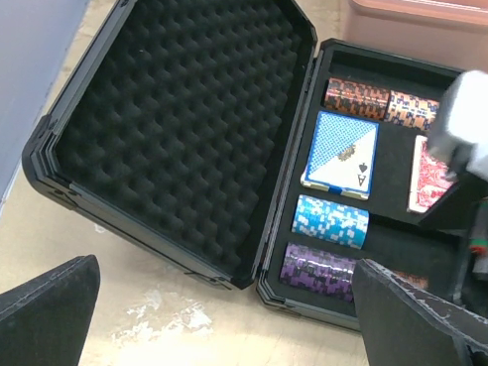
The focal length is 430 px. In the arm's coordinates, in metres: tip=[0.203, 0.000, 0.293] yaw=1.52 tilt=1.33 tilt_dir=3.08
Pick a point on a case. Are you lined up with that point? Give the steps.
Case: at (169, 144)
Where the gripper would land, going straight down: (225, 364)
Error right in the picture ≈ -0.052 m
Error up in the picture ≈ 0.161 m
Picture right, in the arm's axes = (cos(yaw), sin(yaw)) = (cos(1.52), sin(1.52)) = (0.051, 0.999)
Picture up, in the arm's axes = (-sin(yaw), cos(yaw)) = (-0.999, 0.051)
Move = error right · picture right + error up · picture up = -0.052 · (0.051, 0.999) + 0.161 · (-0.999, 0.051) = (-0.163, -0.044) m
Goal = tip + move = (0.203, 0.000) + (-0.163, -0.044) = (0.040, -0.044) m
Length of the move = √((-0.163)² + (-0.044)²) = 0.169 m
Lined up (within 0.02 m)? 0.169 ≥ 0.02, so no
